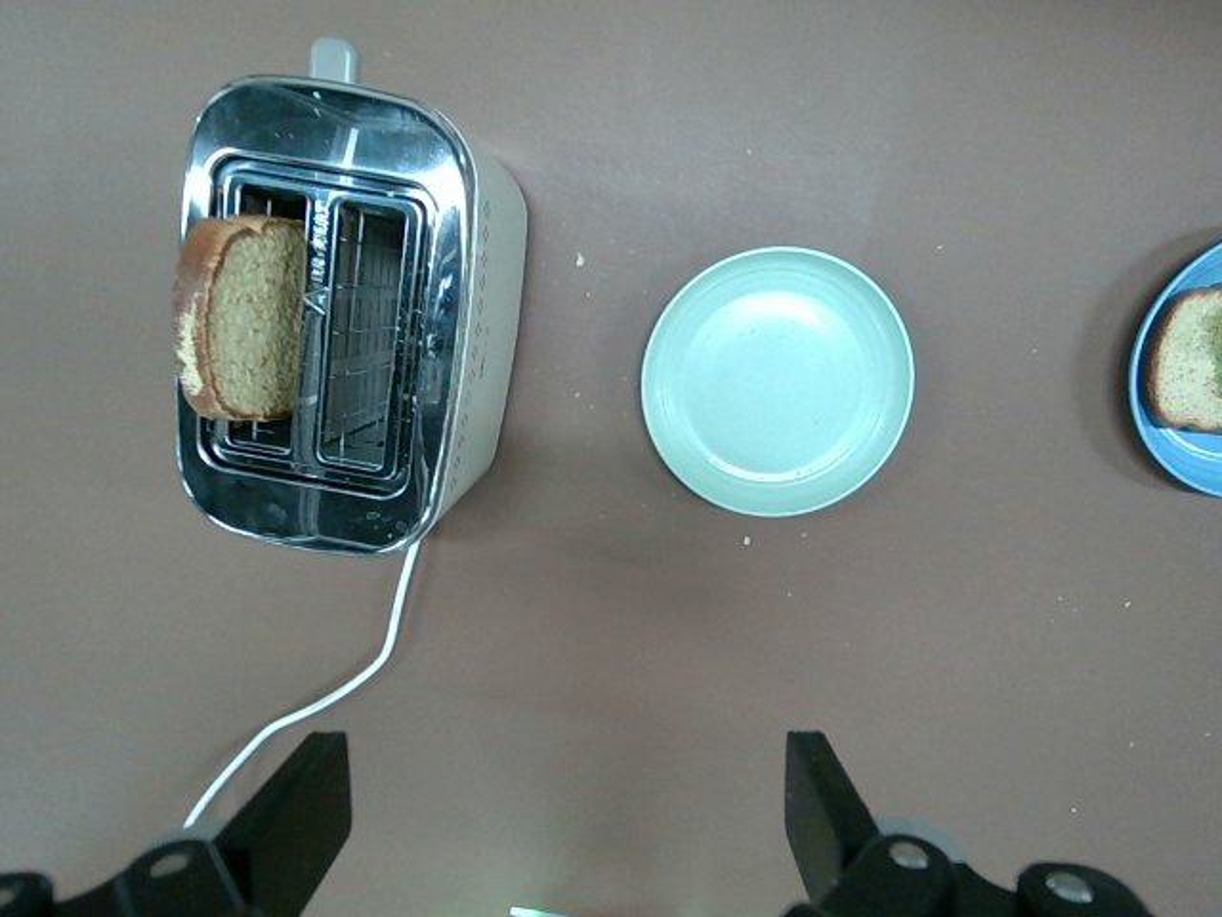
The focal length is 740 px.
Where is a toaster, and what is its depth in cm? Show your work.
Location: (466, 285)
Edge pixels: (334, 550), (361, 89)
Size in the image = √((361 - 334)² + (550 - 89)²) = 462 px
Actual size ≈ 24.2 cm
Distance = focal length × actual size / size in the image = 740 × 24.2 / 462 = 38.8 cm
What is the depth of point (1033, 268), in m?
0.539
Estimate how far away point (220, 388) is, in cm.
36.3
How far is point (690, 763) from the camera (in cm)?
64.1
